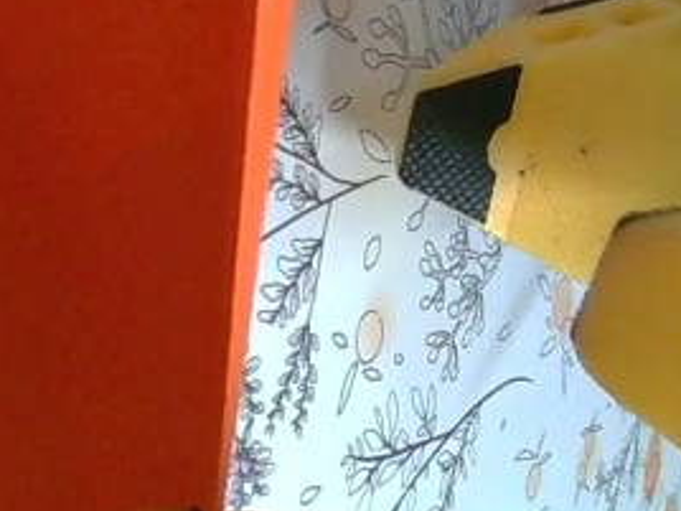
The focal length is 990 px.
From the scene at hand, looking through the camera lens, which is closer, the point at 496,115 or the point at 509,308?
the point at 496,115

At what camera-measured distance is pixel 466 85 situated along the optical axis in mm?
144

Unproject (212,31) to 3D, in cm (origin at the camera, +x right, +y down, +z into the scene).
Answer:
(-1.3, -2.2, 9.6)

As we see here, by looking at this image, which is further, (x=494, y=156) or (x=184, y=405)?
(x=494, y=156)

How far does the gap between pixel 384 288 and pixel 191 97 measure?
81 mm

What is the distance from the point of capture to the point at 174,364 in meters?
0.097

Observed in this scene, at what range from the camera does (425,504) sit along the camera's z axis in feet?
0.626

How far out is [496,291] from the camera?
213mm

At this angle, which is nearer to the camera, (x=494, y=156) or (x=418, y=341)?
(x=494, y=156)

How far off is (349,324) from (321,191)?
2.3 cm

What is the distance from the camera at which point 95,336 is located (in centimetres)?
9.4

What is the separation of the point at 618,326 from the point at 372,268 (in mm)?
76

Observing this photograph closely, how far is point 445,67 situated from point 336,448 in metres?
0.062

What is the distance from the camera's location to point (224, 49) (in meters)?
0.097

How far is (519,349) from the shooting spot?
0.745 ft

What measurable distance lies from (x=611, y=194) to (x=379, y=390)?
50 millimetres

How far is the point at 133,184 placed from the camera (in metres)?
0.094

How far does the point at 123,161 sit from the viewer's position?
0.305 feet

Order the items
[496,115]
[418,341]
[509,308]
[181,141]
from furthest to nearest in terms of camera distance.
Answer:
[509,308] → [418,341] → [496,115] → [181,141]

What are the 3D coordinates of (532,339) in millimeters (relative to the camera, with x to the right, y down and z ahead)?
(42, 18, 233)

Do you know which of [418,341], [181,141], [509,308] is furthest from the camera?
[509,308]

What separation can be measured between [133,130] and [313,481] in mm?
80

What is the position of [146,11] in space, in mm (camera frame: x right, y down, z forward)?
(-19, -23, 92)
